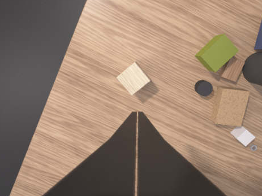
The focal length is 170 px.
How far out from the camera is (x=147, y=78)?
0.321 m

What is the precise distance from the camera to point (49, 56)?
1.030m

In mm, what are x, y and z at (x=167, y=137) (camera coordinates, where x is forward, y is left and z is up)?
(399, -86, -91)

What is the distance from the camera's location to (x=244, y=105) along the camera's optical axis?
339mm

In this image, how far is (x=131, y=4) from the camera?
1.089ft

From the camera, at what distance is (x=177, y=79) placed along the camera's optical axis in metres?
0.363

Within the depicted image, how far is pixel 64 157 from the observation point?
0.431 m

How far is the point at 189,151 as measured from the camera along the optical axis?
0.405 metres

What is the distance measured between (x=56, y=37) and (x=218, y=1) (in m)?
0.918

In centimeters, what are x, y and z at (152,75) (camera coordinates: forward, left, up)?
(36.5, -4.6, 4.9)

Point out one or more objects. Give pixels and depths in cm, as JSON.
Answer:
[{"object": "block", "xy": [133, 78], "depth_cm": 32.3}, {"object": "box", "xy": [229, 105], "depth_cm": 34.1}, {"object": "cap", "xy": [203, 87], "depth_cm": 34.3}]

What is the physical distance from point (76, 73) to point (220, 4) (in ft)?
1.066

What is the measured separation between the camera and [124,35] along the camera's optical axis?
0.348 meters
